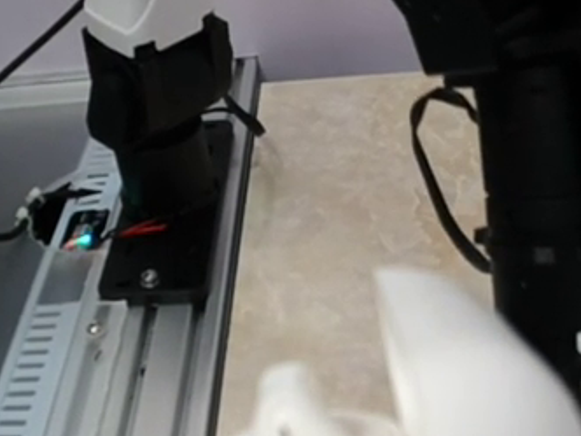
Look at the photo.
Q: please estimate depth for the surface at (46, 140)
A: 72.1 cm.
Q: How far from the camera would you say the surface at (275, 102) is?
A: 72.8 cm.
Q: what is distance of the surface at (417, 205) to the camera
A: 60.1 cm.
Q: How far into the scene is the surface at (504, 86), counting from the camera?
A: 30.4 cm.
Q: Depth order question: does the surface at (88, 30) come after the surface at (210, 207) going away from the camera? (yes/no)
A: No.
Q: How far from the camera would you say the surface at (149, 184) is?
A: 58.4 cm.
